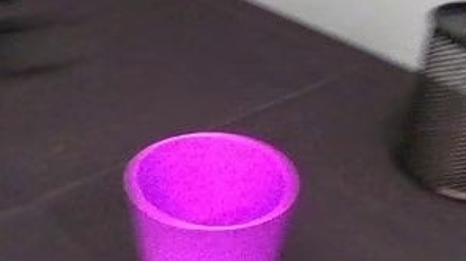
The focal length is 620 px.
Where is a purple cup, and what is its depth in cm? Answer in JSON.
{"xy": [211, 194], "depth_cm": 27.4}
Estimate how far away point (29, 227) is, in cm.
32.9
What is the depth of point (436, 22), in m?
0.353
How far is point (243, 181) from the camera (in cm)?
26.9
